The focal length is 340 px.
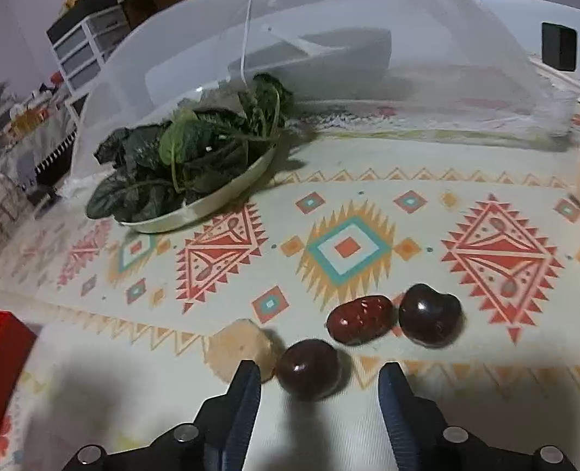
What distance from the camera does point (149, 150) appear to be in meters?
0.26

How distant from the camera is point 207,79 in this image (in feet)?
1.40

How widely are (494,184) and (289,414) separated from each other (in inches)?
7.83

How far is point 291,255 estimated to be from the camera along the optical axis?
204mm

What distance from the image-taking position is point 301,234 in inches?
8.50

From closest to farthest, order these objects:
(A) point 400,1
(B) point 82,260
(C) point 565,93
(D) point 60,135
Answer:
(C) point 565,93 → (A) point 400,1 → (B) point 82,260 → (D) point 60,135

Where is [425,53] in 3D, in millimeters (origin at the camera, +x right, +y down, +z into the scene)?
(117, -171, 255)

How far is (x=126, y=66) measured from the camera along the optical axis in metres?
0.42

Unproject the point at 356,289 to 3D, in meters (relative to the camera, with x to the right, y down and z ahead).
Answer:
(0.035, 0.028, 0.171)

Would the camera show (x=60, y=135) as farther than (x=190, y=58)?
Yes

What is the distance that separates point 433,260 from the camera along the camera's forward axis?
0.557 ft

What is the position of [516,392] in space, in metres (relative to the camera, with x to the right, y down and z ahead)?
(0.094, 0.063, 0.104)

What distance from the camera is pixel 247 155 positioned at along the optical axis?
0.782 ft

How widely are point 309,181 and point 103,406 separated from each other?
0.709 feet

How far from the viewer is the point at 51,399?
173mm

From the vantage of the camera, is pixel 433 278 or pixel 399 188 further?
pixel 399 188

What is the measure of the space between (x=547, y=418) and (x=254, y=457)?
5.02 inches

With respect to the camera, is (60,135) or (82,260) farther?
(60,135)

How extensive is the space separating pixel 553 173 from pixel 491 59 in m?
0.11

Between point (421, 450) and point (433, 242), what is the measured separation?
0.447 feet

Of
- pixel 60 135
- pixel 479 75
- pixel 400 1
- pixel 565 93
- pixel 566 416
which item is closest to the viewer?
pixel 566 416

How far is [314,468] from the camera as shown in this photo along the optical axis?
0.359ft

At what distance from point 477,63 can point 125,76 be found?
46.0cm
